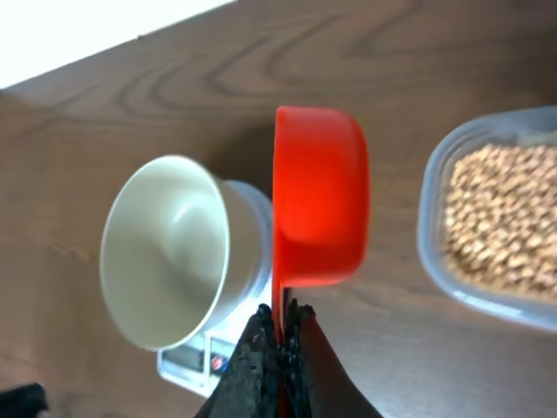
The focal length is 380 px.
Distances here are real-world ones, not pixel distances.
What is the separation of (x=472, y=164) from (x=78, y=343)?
0.56 meters

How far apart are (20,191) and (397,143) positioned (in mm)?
735

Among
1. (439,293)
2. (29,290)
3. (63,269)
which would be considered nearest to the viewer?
(439,293)

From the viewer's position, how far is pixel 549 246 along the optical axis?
0.704 ft

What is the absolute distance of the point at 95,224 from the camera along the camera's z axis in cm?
56.6

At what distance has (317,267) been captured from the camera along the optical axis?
9.3cm

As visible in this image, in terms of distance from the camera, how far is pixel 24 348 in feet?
2.06

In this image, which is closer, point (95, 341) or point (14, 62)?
point (95, 341)

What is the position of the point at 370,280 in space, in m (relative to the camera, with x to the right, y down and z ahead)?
(0.079, 0.061, 0.325)

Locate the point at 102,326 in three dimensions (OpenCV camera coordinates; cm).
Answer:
(-24.5, 16.4, 51.8)

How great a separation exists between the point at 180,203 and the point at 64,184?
14.27 inches

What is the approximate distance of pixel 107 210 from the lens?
55.7cm

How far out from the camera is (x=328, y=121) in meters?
0.10

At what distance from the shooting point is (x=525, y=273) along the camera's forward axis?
0.715 feet

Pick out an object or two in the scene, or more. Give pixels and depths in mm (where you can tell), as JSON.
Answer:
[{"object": "red scoop", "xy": [320, 197], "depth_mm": 92}, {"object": "beans", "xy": [554, 226], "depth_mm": 217}, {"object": "clear tub", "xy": [428, 237]}]

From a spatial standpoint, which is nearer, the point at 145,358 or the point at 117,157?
the point at 145,358

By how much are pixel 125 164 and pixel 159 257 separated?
21.1 cm

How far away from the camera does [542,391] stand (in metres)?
0.25
